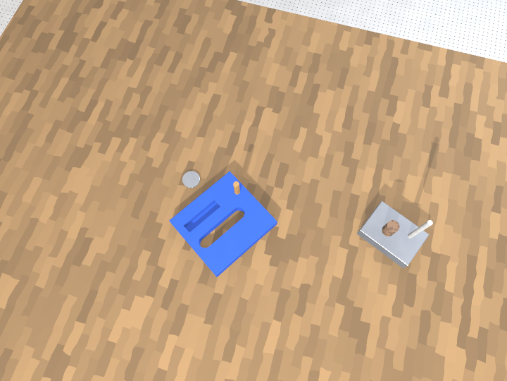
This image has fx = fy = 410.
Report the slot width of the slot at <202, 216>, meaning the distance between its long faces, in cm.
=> 1.1
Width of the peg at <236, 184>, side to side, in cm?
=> 0.7
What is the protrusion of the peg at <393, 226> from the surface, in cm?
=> 2.0
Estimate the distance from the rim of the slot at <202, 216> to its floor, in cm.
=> 0.8
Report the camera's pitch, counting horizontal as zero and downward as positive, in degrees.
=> 70
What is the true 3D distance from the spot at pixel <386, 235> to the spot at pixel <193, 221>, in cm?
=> 21.7
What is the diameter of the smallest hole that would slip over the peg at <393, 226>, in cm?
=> 1.3
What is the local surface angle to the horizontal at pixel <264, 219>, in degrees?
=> 0
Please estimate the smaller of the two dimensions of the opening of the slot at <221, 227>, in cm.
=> 1.4
